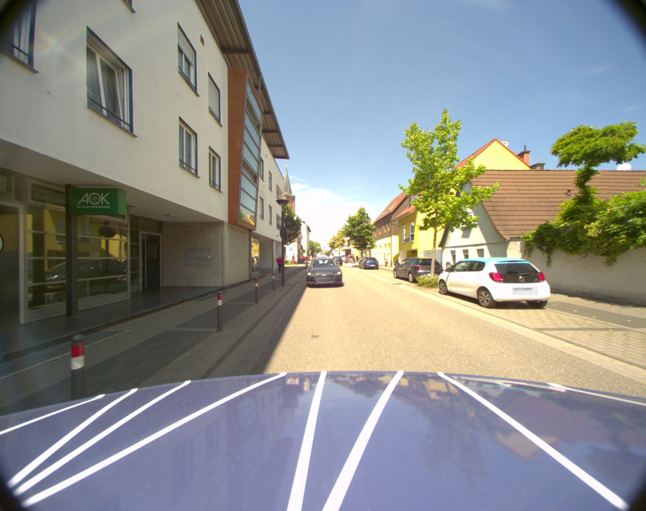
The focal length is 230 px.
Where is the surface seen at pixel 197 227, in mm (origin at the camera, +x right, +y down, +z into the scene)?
(-5434, -1325, 9735)

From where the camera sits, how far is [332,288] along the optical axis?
11.7 metres

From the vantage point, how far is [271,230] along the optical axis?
1839cm

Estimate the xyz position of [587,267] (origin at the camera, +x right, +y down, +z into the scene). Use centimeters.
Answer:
(899, 31, 774)

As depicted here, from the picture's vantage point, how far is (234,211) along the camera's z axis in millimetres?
9973

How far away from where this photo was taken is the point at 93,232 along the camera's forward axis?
22.3 feet

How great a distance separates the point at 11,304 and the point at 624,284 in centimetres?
1496

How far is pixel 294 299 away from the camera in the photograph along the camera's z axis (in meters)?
8.91

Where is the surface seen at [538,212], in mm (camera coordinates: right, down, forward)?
(11452, -2440, 12131)

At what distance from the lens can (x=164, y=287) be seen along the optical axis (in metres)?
9.76

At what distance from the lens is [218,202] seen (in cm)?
920

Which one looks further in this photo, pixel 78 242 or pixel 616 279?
pixel 616 279

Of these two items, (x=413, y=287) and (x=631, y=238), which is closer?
(x=631, y=238)

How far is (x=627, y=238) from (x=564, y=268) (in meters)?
2.43

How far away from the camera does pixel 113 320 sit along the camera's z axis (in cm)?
521

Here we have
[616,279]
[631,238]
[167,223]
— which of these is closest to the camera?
[631,238]

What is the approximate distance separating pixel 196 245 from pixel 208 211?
2102mm

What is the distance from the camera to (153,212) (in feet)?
23.1

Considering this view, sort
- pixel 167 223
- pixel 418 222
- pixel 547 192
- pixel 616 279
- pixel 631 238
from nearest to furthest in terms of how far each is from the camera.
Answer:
pixel 631 238, pixel 616 279, pixel 167 223, pixel 547 192, pixel 418 222

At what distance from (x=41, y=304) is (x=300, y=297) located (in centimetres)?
688

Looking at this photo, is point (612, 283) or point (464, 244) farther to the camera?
point (464, 244)

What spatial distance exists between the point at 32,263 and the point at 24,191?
4.85 ft

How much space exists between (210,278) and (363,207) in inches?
908
